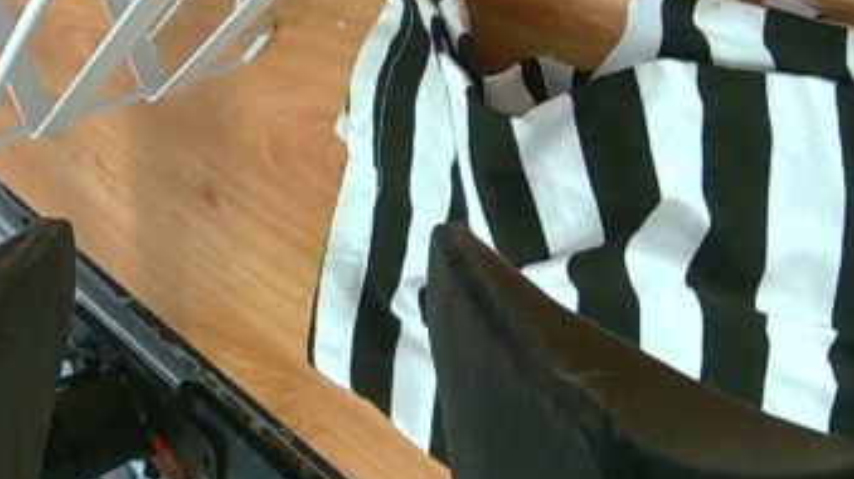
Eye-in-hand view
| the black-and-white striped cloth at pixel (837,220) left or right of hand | Right |
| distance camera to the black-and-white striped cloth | 242mm |
